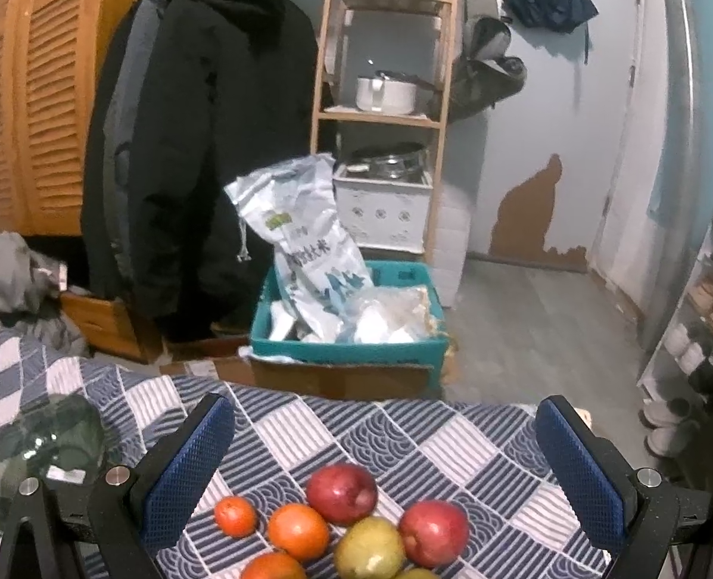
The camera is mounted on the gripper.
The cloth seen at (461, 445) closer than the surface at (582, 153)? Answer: Yes
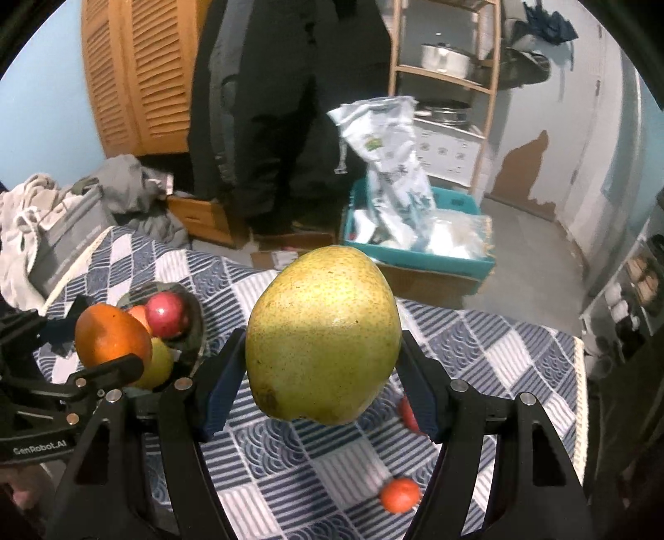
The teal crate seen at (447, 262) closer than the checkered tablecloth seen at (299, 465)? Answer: No
